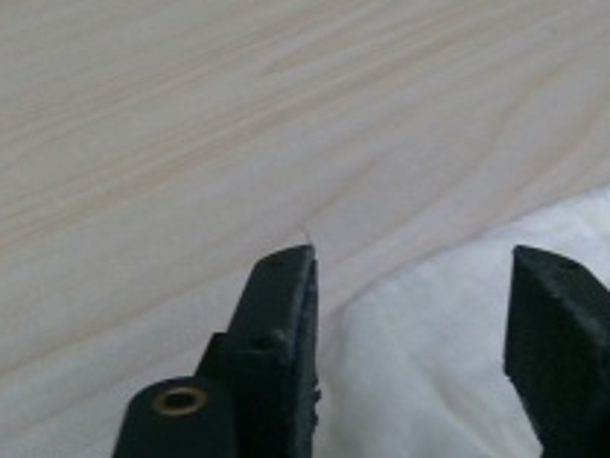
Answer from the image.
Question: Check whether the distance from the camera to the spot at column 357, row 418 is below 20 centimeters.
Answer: Yes

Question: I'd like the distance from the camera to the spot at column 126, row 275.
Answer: ~16.6 centimeters

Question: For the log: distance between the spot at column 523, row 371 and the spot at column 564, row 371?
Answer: ~1.2 centimeters

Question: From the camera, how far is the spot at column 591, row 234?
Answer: ~17.7 centimeters

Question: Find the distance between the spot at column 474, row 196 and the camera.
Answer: ~18.3 centimeters

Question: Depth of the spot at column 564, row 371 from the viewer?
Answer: ~7.8 centimeters

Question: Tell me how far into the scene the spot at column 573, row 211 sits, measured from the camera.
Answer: ~18.1 centimeters

